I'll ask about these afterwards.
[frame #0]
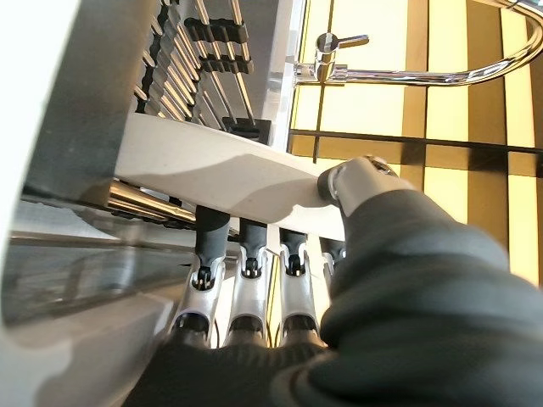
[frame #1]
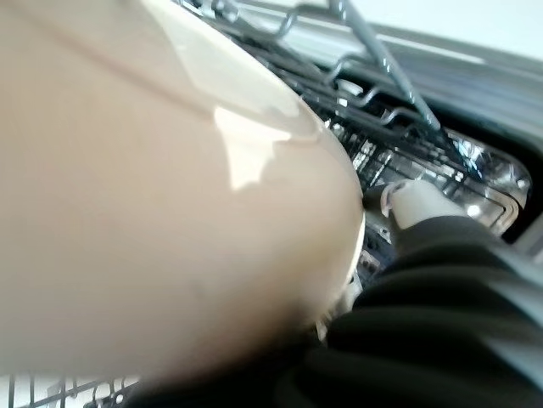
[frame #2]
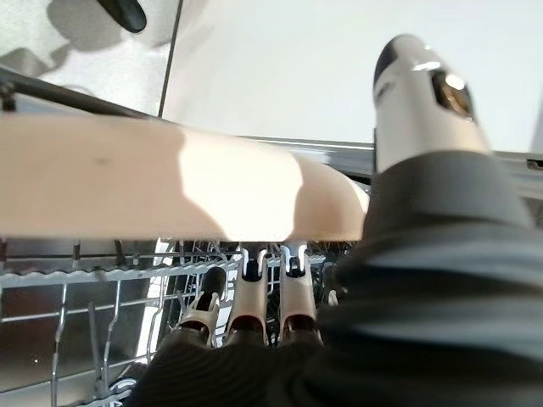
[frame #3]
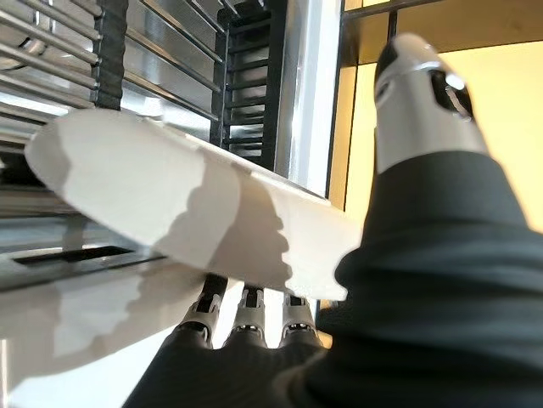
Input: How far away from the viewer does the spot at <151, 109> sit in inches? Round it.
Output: Depth: 8 inches.
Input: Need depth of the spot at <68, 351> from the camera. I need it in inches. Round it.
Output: Around 3 inches.
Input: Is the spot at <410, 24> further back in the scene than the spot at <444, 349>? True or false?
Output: True.
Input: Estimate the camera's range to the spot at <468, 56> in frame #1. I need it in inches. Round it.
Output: 6 inches, roughly.
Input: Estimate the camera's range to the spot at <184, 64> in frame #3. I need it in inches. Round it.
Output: Roughly 9 inches from the viewpoint.
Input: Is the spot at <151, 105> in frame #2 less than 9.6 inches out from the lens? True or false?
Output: False.
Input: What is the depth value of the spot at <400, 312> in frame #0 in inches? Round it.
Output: It's roughly 2 inches from the lens.
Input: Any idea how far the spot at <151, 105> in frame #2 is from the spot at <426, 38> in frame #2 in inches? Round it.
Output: The distance is about 20 inches.
